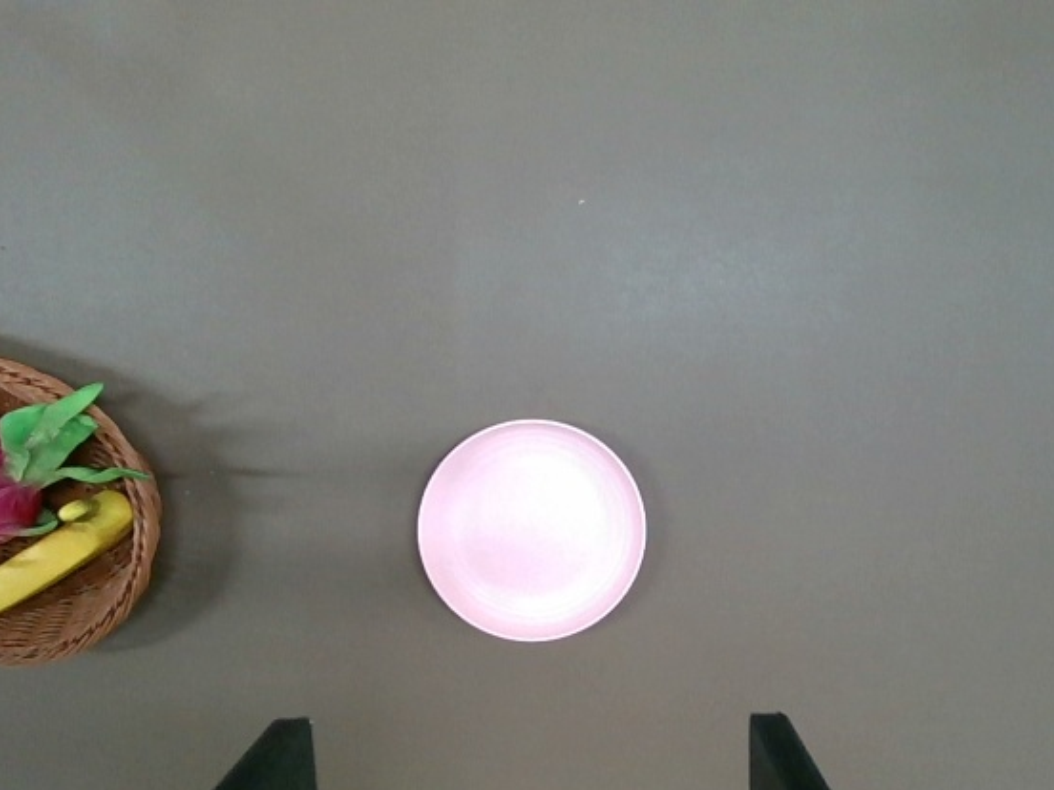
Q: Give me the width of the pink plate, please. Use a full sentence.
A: From the image, the width of the pink plate is estimated at 0.195 meters.
